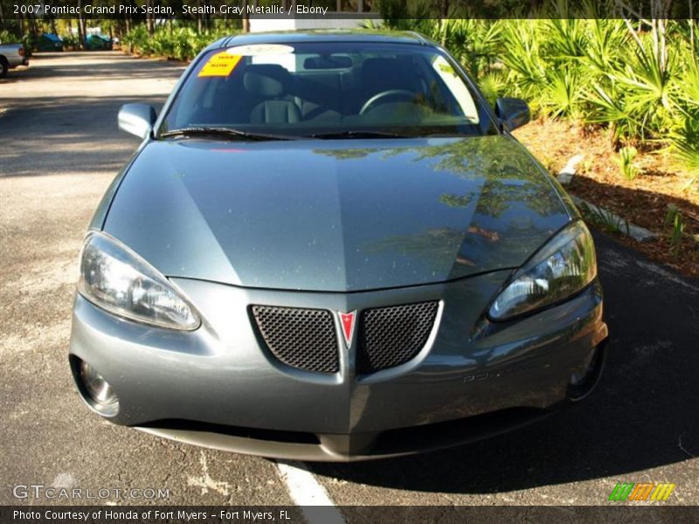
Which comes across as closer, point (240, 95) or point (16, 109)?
point (240, 95)

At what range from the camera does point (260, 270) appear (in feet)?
7.04

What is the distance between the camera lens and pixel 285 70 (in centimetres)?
375

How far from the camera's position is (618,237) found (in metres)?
5.21

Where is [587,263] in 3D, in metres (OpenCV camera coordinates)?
(0.85, 0.00, 2.46)

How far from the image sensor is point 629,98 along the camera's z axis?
7145mm

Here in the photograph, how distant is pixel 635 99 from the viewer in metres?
7.06

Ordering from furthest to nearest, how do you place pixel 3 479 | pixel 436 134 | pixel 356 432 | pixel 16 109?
pixel 16 109, pixel 436 134, pixel 3 479, pixel 356 432

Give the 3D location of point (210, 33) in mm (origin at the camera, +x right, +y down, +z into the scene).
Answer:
(-7125, -11681, 35250)

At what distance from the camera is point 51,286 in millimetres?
4301

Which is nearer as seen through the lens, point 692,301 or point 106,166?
point 692,301

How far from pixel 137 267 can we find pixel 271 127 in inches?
52.4

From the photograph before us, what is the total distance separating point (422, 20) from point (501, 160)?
11569 mm

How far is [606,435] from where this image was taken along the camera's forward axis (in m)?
2.73

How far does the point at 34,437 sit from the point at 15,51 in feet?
82.3

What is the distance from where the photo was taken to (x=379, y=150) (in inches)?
120

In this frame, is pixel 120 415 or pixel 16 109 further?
pixel 16 109

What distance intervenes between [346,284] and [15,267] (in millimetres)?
3378

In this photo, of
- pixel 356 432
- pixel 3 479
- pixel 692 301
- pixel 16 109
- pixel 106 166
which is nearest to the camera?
pixel 356 432

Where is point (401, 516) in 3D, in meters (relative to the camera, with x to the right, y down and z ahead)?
(0.17, 0.85, 2.29)

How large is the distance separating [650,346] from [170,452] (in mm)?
2379

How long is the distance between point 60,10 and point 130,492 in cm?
7590

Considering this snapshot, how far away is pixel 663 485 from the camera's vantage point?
246 cm
